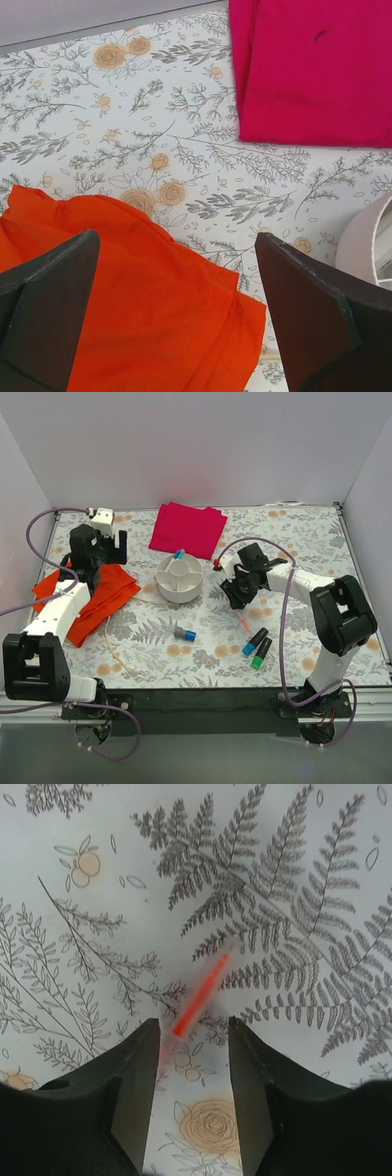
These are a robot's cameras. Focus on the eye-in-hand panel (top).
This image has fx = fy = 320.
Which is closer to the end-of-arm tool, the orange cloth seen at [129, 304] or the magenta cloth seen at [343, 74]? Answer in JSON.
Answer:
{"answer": "orange cloth"}
